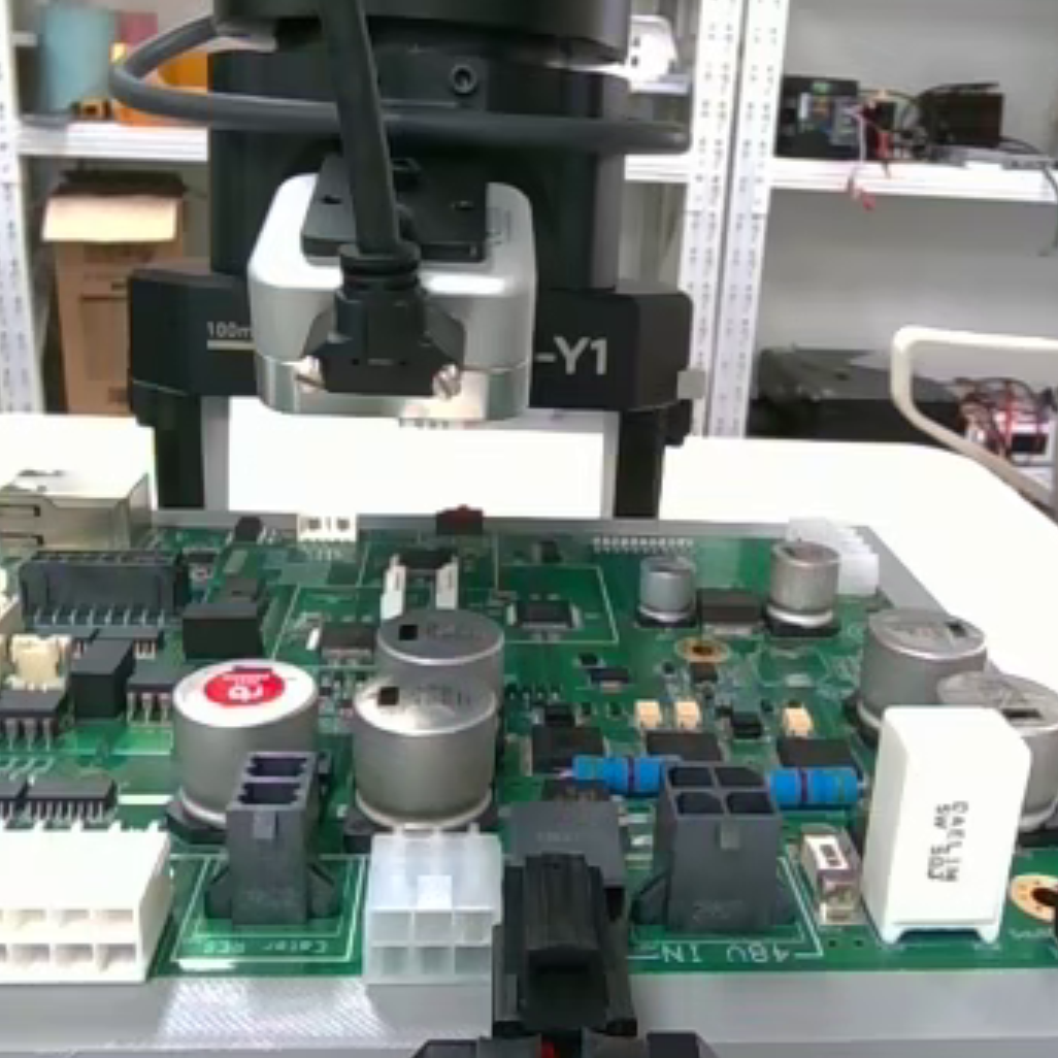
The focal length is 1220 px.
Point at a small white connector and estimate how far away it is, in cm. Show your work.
Location: (434, 907)
Opposite edges: (433, 833), (433, 979)
Apparent span = 979 - 833 = 146 px
Real span: about 1.6 cm
Distance from the camera = focal length * real span / apparent span = 1220 * 1.6 / 146 = 13.4 cm
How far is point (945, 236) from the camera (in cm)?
264.2
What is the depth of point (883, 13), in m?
2.592
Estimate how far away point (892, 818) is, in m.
0.150
